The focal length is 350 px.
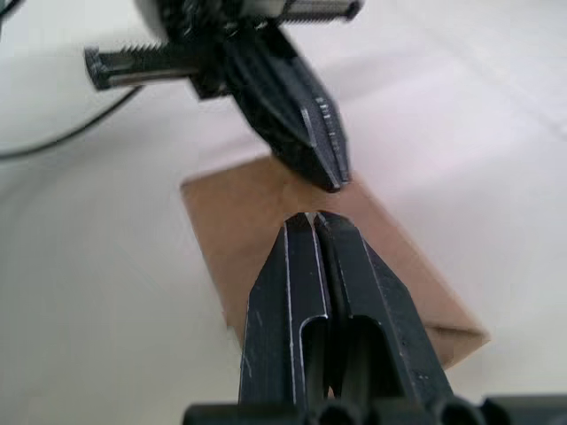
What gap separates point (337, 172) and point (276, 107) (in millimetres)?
31

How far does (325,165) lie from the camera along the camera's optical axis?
119mm

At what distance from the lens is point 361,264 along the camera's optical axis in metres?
0.07

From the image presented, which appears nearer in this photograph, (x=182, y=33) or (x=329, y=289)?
(x=329, y=289)

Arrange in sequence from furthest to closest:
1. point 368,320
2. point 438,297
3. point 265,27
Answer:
point 265,27, point 438,297, point 368,320

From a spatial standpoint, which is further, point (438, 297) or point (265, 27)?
point (265, 27)

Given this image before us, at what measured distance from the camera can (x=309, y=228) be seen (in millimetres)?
83

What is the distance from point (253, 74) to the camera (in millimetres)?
126

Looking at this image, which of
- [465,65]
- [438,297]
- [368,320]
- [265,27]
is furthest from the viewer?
[465,65]

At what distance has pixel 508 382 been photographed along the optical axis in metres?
0.14

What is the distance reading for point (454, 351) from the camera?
9.1cm

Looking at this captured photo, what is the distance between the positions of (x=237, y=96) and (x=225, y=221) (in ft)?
0.16

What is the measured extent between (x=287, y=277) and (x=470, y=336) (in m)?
0.06

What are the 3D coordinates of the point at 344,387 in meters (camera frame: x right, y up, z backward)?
(0.011, -0.033, -0.064)

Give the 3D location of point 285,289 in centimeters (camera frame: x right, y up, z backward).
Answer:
(0.0, -1.5, -6.5)

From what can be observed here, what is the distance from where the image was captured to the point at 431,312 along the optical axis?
98 mm

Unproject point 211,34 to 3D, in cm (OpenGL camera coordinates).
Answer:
(-2.9, 7.0, -13.7)

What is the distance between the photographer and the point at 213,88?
15.8cm

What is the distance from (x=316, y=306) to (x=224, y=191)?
8.2 cm

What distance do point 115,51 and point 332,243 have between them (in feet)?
0.38

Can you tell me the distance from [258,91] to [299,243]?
0.228 ft

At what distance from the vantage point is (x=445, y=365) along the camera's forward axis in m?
0.09

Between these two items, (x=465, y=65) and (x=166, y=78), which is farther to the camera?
(x=465, y=65)
